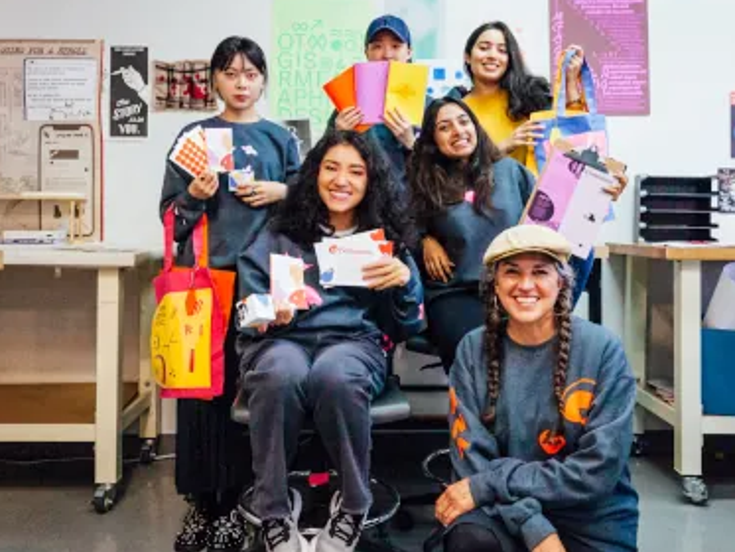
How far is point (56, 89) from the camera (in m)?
2.729
